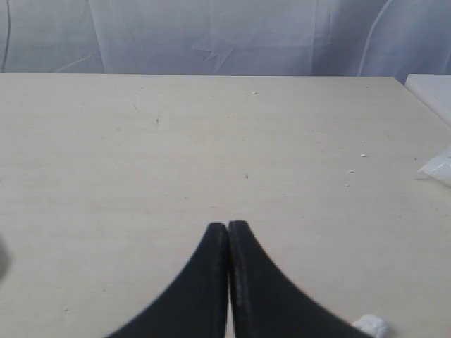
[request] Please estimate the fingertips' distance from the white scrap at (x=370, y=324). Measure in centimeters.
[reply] 19.8 centimeters
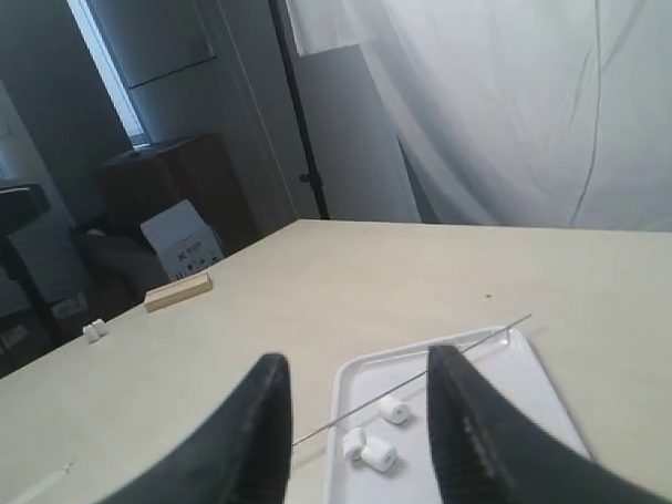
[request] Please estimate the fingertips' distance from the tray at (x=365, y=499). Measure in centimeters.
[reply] 33.6 centimeters
